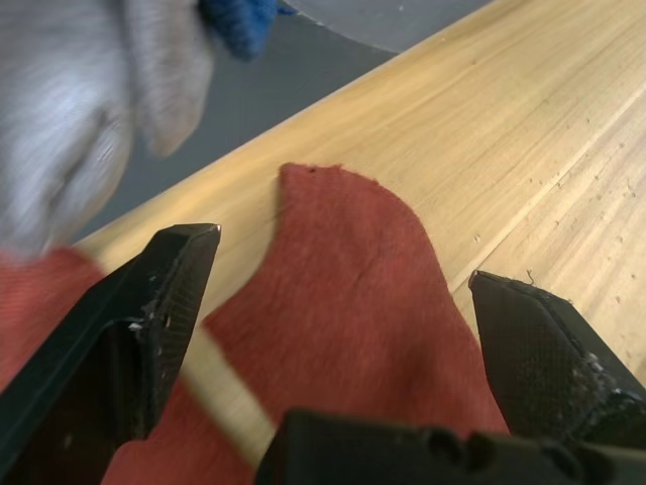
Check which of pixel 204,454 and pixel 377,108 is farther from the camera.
pixel 377,108
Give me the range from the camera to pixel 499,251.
6.1 inches
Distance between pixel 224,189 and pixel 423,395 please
3.9 inches
